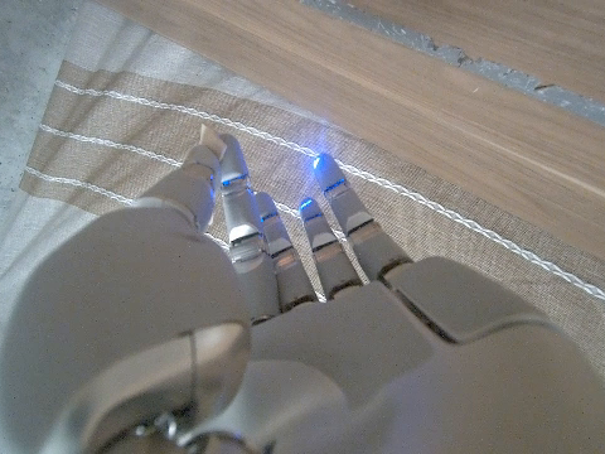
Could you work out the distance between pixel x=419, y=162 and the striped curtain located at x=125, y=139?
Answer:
Approx. 584 millimeters.
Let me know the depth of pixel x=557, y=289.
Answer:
Approx. 426 millimeters.
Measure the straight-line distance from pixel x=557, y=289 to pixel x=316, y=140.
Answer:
Approx. 430 millimeters.
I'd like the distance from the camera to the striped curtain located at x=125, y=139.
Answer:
Approx. 596 millimeters.
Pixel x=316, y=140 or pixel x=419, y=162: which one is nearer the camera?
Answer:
Pixel x=419, y=162.
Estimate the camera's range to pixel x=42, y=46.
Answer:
Approx. 569 millimeters.
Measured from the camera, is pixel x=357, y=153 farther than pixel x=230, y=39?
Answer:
Yes.
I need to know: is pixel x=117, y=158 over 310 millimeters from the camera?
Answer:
Yes.
